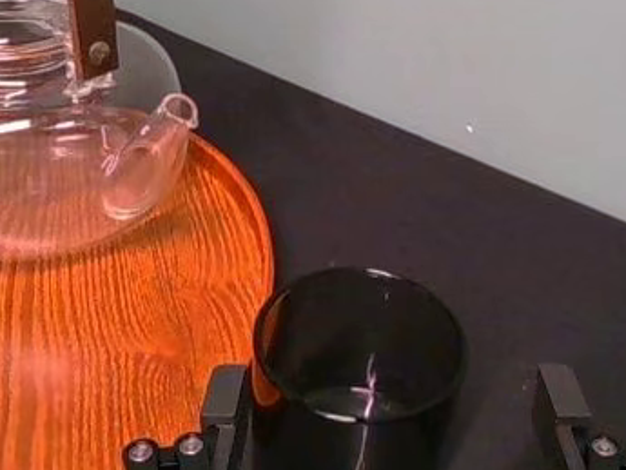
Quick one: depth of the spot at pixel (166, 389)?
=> roughly 27.7 cm
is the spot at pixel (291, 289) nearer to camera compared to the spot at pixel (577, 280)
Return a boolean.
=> true
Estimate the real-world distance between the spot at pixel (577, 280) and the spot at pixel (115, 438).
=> roughly 21.8 cm
